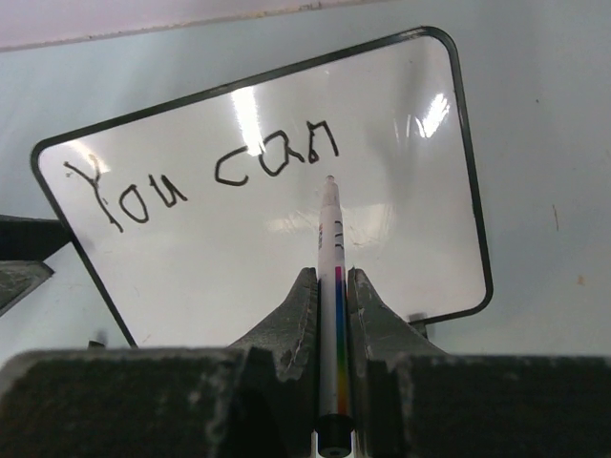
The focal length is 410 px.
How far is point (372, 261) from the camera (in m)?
0.302
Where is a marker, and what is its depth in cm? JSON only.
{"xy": [335, 422], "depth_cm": 8.6}
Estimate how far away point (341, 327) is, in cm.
11.0
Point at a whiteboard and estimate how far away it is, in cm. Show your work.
Location: (180, 183)
Endpoints: (87, 267), (472, 163)
Size in the image = √((472 - 87)² + (267 - 163)²) = 399 px
Physical size ≈ 29.3 cm
Depth = focal length · physical size / size in the image = 410 · 29.3 / 399 = 30.1 cm
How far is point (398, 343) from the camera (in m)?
0.081
